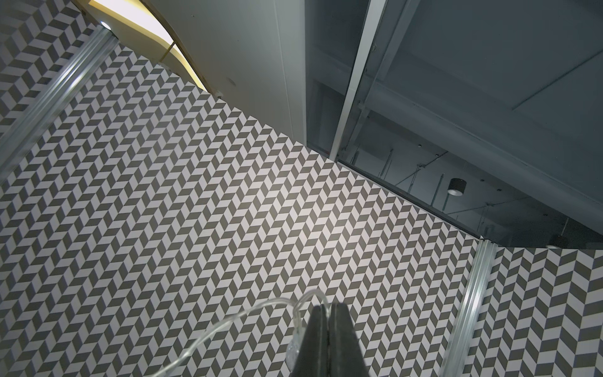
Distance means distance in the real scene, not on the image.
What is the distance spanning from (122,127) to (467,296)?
0.973 metres

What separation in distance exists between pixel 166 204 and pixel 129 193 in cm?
9.4

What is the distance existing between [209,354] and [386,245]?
18.84 inches

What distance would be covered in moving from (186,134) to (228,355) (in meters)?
0.513

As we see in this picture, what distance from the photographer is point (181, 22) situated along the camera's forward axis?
1.820 meters

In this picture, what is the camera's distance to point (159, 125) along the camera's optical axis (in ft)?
1.825

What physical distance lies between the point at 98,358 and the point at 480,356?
2.700 ft

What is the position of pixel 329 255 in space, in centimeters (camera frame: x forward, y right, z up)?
(53.3, 4.0, -14.4)

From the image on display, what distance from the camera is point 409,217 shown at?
575 mm

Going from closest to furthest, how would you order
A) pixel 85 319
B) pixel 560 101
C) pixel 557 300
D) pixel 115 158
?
pixel 557 300 < pixel 85 319 < pixel 115 158 < pixel 560 101

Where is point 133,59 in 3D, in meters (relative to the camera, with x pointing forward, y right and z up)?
(0.580, -0.499, 0.348)

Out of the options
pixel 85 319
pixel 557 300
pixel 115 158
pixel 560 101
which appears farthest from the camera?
pixel 560 101

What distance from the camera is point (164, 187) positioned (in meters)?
0.529

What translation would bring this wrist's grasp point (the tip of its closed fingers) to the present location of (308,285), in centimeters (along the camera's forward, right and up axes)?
(41.8, -1.2, -15.6)

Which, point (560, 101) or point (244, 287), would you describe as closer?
point (244, 287)

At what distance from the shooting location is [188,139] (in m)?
0.558

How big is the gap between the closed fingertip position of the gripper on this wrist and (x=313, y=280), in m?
0.446

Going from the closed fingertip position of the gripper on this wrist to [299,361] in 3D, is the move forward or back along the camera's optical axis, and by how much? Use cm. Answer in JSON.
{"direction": "back", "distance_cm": 3.4}

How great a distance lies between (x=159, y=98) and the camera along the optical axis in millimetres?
570

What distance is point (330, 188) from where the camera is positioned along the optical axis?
57.1 centimetres

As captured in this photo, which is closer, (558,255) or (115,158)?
(558,255)

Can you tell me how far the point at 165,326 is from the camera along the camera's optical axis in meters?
0.468

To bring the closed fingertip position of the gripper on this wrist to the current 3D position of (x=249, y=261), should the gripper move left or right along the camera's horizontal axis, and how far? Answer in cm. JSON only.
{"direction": "left", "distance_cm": 15.6}

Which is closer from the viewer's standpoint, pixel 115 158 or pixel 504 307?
pixel 504 307

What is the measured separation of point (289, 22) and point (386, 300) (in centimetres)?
167.9

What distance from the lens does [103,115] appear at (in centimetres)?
54.6

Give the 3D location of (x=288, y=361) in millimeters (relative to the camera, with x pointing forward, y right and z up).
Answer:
(63, -8, -46)
